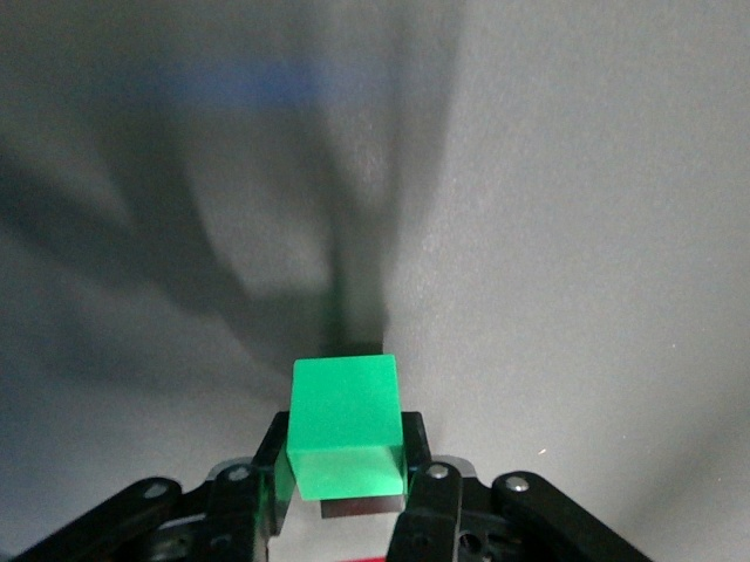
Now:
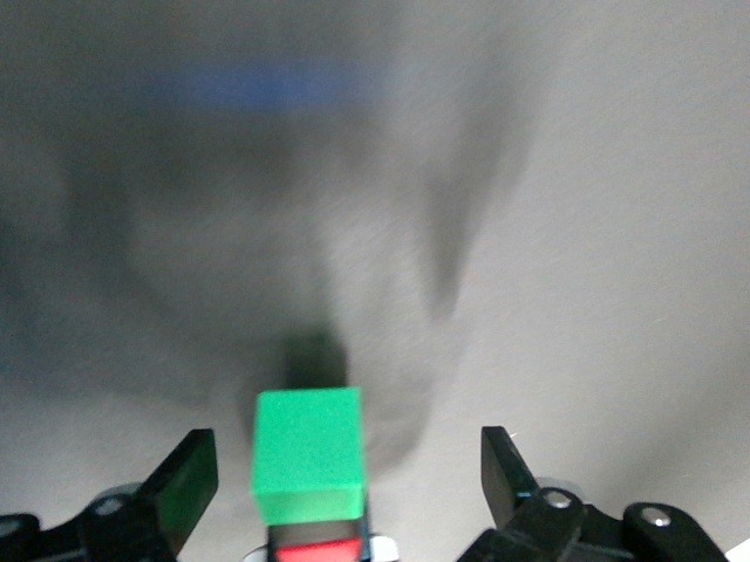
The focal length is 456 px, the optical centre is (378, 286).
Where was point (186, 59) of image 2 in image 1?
[258, 182]
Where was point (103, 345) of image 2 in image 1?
[190, 395]
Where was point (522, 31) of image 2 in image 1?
[529, 134]
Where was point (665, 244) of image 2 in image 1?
[675, 282]
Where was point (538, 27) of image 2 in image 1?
[543, 130]
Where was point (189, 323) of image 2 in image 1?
[259, 374]
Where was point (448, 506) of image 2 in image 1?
hidden
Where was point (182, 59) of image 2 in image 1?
[254, 182]
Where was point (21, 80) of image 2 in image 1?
[135, 210]
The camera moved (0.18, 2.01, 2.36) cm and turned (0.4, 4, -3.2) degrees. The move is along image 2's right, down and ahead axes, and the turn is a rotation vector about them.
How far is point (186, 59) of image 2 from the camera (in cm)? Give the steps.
Match in image 1: (258, 182)
Lens distortion: small
With the camera's turn undone = (258, 182) rotated by (-0.4, -4, 3.2) degrees = (230, 176)
Parallax in y = 176 - 59 = 117 px
Pixels from centre = 176 - 286 = -110 px
Depth = (focal length × move down - pixels from centre × move ahead) / parallax = (456 × 2.01 - (-110) × 2.36) / 117 = (916.56 - (-259.6)) / 117 = 1176.16 / 117 = 10.1 cm
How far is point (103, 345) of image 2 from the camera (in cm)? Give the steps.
Match in image 1: (190, 395)
Lens distortion: small
With the camera's turn undone = (190, 395) rotated by (-0.4, -4, 3.2) degrees = (145, 390)
Parallax in y = 390 - 345 = 45 px
Pixels from centre = 390 - 286 = 104 px
Depth = (focal length × move down - pixels from centre × move ahead) / parallax = (456 × 2.01 - 104 × 2.36) / 45 = (916.56 - 245.44) / 45 = 671.12 / 45 = 14.9 cm
